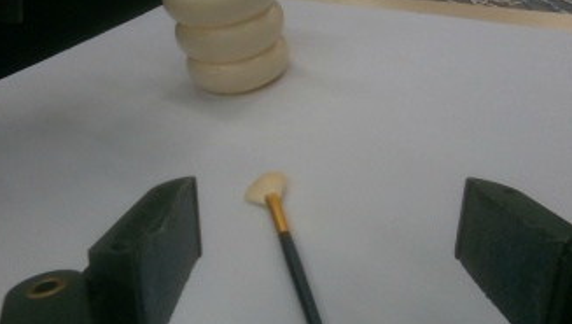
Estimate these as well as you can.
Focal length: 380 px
**Answer this for the image: the surface at [523, 295] closer to the camera than the surface at [88, 137]? (yes/no)**
Yes

**What's the distance between the surface at [417, 232] and the surface at [326, 260], in centimetres? Number only.**
5.4

**dist the surface at [88, 137] to the surface at [359, 116], in centimetres? Number only.**
24.3

